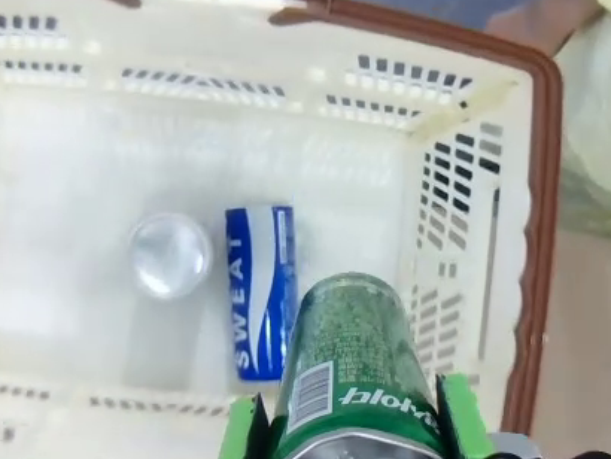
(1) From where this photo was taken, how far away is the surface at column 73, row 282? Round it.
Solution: about 40 centimeters
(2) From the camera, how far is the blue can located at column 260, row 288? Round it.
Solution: about 39 centimeters
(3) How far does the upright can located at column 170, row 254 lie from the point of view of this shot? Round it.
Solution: about 40 centimeters
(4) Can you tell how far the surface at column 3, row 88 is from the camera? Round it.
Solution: about 38 centimeters
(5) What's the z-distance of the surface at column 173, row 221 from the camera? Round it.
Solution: about 40 centimeters
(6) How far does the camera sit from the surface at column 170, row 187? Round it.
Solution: about 42 centimeters
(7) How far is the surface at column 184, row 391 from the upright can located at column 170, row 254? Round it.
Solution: about 11 centimeters
